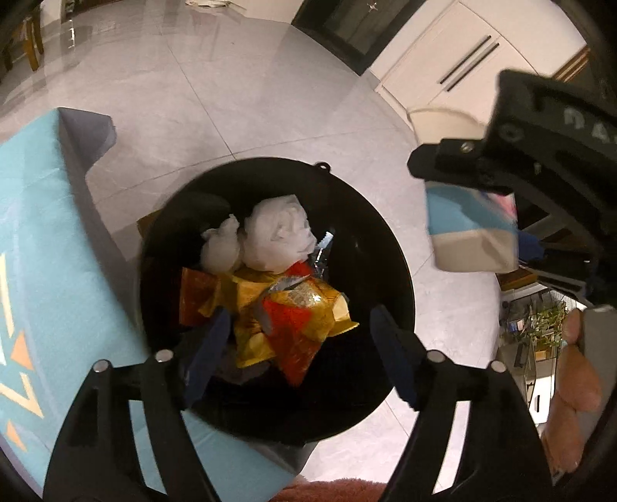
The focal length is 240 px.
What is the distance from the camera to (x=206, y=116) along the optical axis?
2.002ft

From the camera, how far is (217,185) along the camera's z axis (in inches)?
6.66

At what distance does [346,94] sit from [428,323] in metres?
1.134

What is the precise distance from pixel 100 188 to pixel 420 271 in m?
0.998

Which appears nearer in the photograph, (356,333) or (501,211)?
(501,211)

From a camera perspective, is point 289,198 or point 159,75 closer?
point 289,198

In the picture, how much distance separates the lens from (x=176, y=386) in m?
0.060

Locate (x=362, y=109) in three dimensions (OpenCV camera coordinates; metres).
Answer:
(0.322, -0.723, 1.048)

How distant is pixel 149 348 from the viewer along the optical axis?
0.096m

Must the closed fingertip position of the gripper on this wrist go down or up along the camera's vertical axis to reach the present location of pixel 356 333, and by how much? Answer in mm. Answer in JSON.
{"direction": "down", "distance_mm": 48}

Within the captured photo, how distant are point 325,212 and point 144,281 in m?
0.170

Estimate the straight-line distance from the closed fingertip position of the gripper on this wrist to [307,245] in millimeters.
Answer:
92

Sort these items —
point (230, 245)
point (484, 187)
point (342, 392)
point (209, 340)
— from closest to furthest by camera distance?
point (484, 187) < point (209, 340) < point (342, 392) < point (230, 245)

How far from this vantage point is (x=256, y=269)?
21.2 centimetres

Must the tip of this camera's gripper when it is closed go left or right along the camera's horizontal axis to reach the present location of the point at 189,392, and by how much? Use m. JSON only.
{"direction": "left", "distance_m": 0.036}

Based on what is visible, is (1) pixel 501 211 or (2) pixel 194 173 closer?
(1) pixel 501 211

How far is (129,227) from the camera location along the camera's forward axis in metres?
0.418

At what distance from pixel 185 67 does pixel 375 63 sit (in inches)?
46.63

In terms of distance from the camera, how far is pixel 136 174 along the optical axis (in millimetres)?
460

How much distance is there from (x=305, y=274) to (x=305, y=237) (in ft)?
0.108

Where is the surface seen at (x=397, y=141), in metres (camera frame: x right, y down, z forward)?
(0.503, -0.555, 1.066)

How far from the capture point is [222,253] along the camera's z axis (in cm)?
21.5

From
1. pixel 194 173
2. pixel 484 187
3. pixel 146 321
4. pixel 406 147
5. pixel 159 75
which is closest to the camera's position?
pixel 484 187

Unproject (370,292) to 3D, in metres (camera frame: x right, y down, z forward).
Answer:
(0.071, 0.043, 0.230)

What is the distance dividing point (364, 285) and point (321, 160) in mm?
602

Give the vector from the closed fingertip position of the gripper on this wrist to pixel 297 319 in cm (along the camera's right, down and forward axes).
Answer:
(-0.2, 2.0, 5.0)

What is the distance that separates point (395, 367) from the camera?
0.263ft
